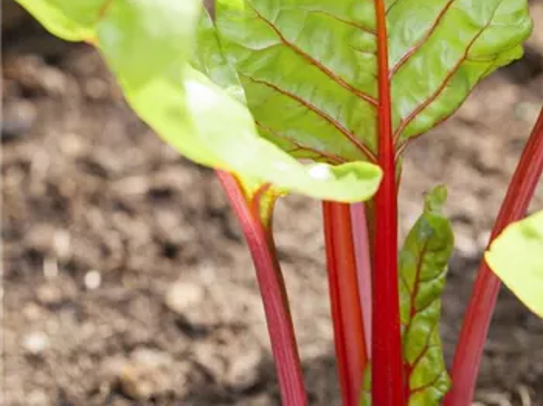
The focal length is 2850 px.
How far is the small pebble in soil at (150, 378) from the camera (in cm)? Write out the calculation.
Endpoints: (117, 378), (183, 378)
True span ≈ 2.7 cm
Span in the image = 183 - 117 = 66 px
Depth = focal length * true span / span in the image = 2850 * 2.7 / 66 = 116.6 cm
